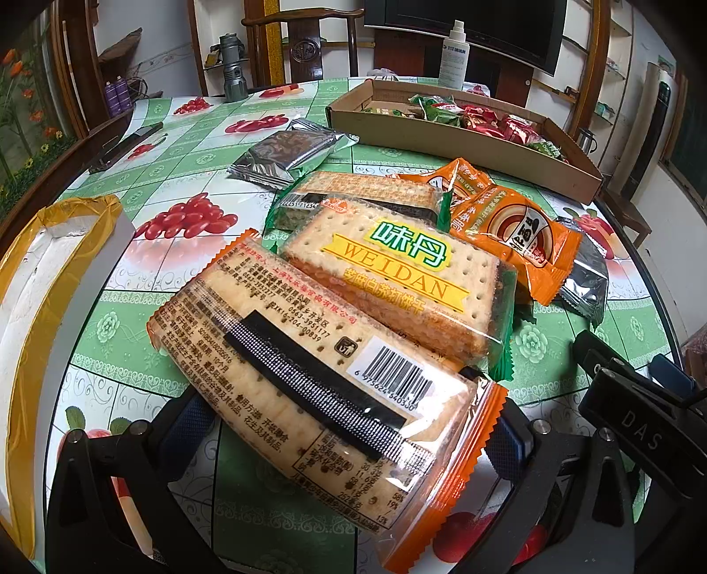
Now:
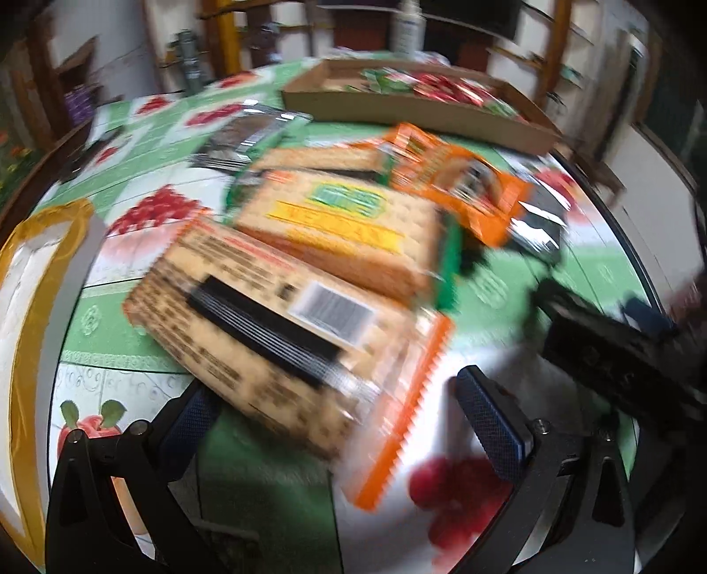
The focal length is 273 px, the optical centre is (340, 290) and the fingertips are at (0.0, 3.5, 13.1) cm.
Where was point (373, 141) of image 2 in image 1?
[420, 172]
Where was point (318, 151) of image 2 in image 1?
[368, 179]
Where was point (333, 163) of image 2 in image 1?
[385, 195]
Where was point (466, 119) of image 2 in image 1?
[514, 158]
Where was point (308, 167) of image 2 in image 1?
[359, 196]
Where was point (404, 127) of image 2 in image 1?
[460, 164]
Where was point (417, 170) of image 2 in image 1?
[470, 212]
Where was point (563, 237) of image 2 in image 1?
[604, 292]
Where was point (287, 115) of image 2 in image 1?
[333, 135]
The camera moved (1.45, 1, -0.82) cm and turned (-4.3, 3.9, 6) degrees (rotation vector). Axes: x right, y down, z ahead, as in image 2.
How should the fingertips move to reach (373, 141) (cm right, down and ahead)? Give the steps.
Match in image 1: (420, 172)
Lens distortion: too large to triangulate
Depth by eye: about 18.1 cm
Right of the camera: about 2.5 cm
Down from the camera: about -11.1 cm
Offset = (right, down, depth) - fingertips = (2.5, -11.1, 18.1) - (0.0, 3.5, 13.1) = (2.5, -14.6, 5.0) cm
If I closed now, would that point be between the fingertips? no
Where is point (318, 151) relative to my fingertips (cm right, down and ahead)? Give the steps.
Match in image 1: (368, 179)
Lens distortion: too large to triangulate
Depth by eye: about 16.4 cm
Right of the camera: about -1.4 cm
Down from the camera: about -9.2 cm
Offset = (right, down, depth) - fingertips = (-1.4, -9.2, 16.4) - (0.0, 3.5, 13.1) = (-1.4, -12.7, 3.3) cm
If I closed now, would that point be between the fingertips? no
